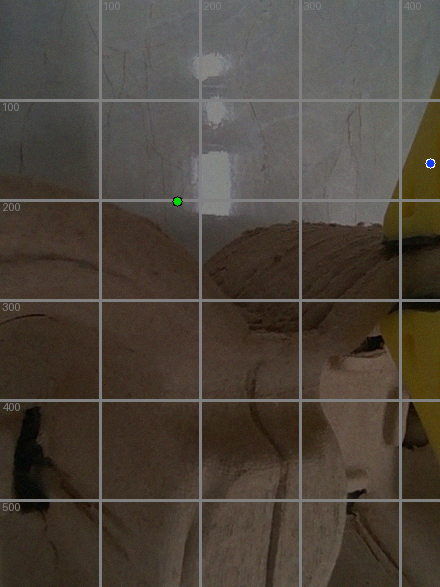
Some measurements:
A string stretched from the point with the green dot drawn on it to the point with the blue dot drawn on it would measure 10.2cm.
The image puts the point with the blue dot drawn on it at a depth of 6.9cm.
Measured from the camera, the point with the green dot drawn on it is 16.0cm away.
